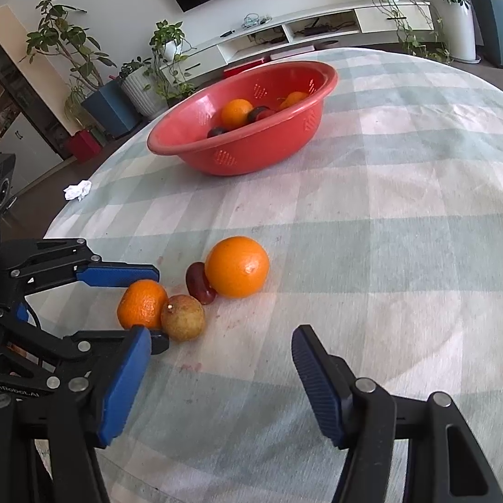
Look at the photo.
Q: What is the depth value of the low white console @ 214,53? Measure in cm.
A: approximately 164.8 cm
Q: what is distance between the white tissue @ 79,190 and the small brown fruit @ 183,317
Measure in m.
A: approximately 0.353 m
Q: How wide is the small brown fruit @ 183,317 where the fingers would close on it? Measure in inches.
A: approximately 1.0 in
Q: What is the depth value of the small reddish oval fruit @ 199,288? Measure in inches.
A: approximately 6.8 in
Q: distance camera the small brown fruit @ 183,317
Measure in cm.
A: approximately 15.3 cm
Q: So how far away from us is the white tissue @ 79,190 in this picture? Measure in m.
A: approximately 0.404 m
